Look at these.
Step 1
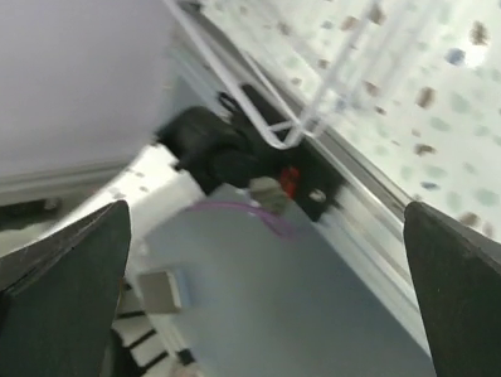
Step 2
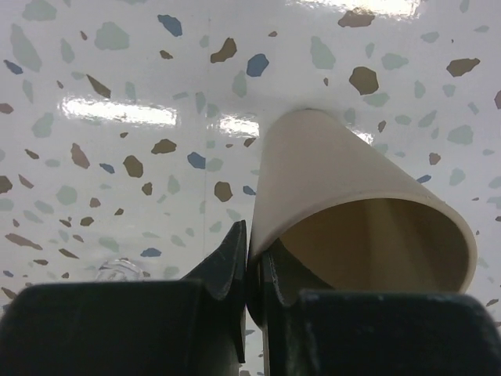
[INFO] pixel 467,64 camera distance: 19.5 centimeters
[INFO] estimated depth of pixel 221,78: 20.1 centimeters
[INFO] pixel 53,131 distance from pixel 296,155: 18.5 centimeters
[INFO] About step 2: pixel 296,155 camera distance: 14.2 centimeters
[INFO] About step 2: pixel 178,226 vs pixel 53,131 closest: Pixel 53,131
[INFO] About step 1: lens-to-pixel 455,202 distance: 43.4 centimeters
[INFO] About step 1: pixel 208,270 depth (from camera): 79.6 centimeters
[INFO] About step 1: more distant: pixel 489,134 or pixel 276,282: Pixel 276,282
